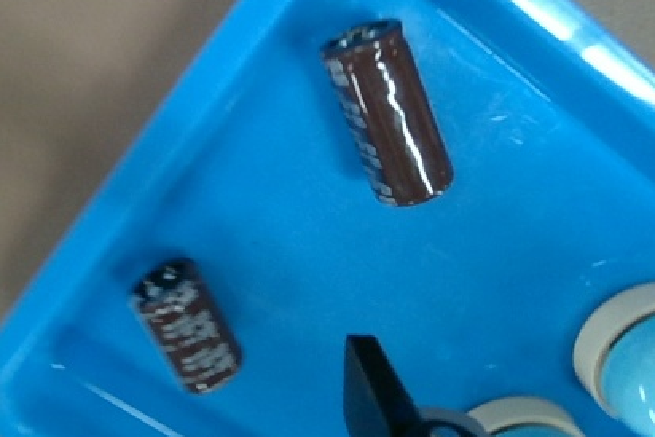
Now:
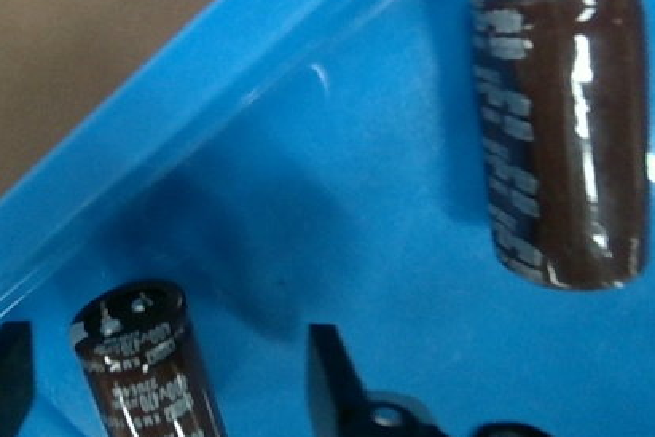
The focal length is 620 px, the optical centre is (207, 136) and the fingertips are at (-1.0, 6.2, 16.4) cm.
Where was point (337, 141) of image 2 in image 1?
[267, 148]
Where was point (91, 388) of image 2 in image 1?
[149, 329]
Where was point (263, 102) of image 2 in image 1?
[218, 133]
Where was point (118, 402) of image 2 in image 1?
[168, 334]
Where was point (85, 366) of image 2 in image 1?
[142, 316]
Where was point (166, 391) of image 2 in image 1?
[197, 321]
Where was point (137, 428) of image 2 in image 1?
[183, 348]
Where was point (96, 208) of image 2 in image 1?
[126, 223]
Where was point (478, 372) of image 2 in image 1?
[390, 271]
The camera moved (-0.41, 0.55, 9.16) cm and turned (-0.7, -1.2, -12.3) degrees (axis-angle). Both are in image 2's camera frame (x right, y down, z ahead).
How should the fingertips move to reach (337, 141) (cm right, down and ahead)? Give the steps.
Match in image 1: (267, 148)
Lens distortion: small
Corrected for the turn = (267, 148) rotated by (0.7, 1.2, 12.3) degrees = (277, 154)
Shift in x = 277 − 337 = -60 px
Pixels from centre = 277 − 207 = 70 px
Depth = (focal length × move right − pixels from centre × move ahead) ÷ shift = (620 × (-0.41) − 70 × 9.16) ÷ (-60) = (-254.2 − 641.2) ÷ (-60) = -895.4 ÷ (-60) = 14.9 cm
Right of the camera = (x − centre x) × depth ÷ focal length = (337 − 207) × 14.9 ÷ 620 = 3.1 cm
Down from the camera = (y − centre y) × depth ÷ focal length = (141 − 136) × 14.9 ÷ 620 = 0.1 cm
From the fingertips = (right, down, depth) − fingertips = (3.1, 0.1, 14.9) − (-1.0, 6.2, 16.4) = (4.1, -6.1, -1.5) cm
If I closed now, would that point be between the fingertips? no
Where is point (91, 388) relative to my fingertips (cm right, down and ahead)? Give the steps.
Match in image 1: (149, 329)
Lens distortion: small
Corrected for the turn = (149, 329) rotated by (0.7, 1.2, 12.3) degrees = (123, 305)
Shift in y = 305 − 388 = -83 px
Pixels from centre = 305 − 136 = 169 px
Depth = (focal length × move down − pixels from centre × move ahead) ÷ shift = (620 × 0.55 − 169 × 9.16) ÷ (-83) = (341 − 1548.04) ÷ (-83) = -1207.04 ÷ (-83) = 14.5 cm
Right of the camera = (x − centre x) × depth ÷ focal length = (91 − 207) × 14.5 ÷ 620 = -2.7 cm
Down from the camera = (y − centre y) × depth ÷ focal length = (388 − 136) × 14.5 ÷ 620 = 5.9 cm
From the fingertips = (right, down, depth) − fingertips = (-2.7, 5.9, 14.5) − (-1.0, 6.2, 16.4) = (-1.7, -0.3, -1.9) cm
If I closed now, would that point be between the fingertips? yes
